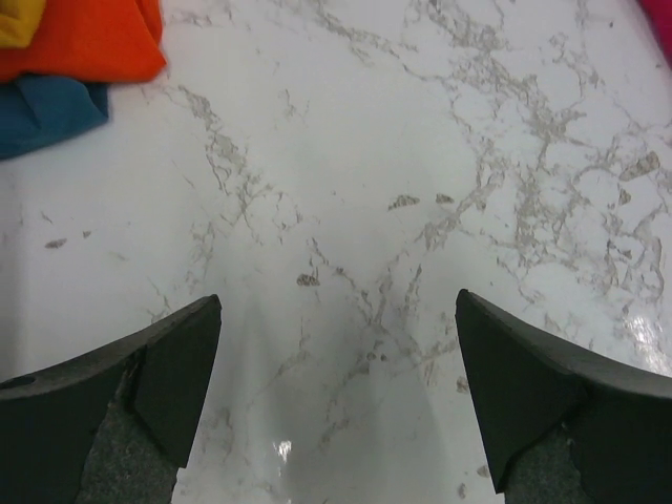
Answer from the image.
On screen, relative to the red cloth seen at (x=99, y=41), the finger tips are lower.
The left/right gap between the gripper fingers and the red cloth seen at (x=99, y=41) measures 12.5 cm to the left.
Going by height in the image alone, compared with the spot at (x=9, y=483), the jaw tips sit higher.
